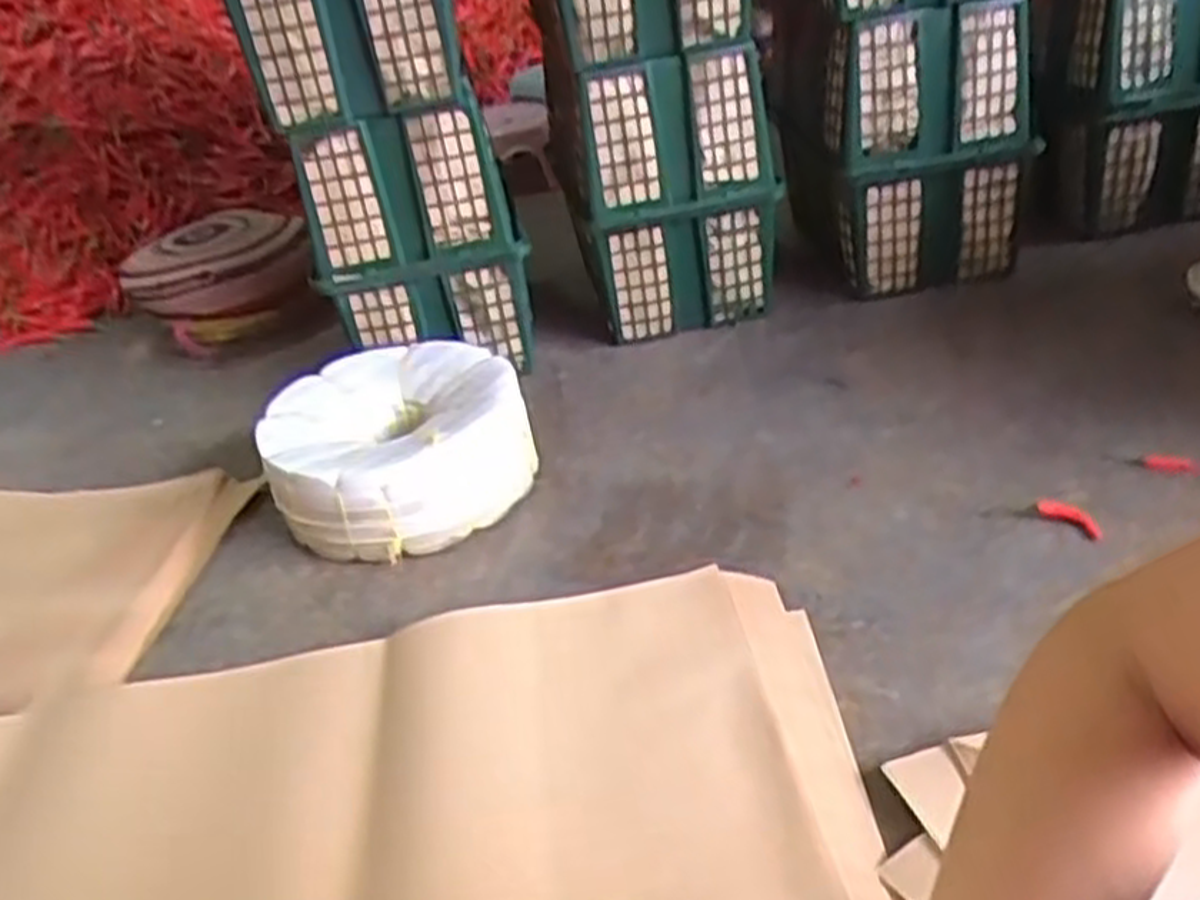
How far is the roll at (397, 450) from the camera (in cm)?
139.9
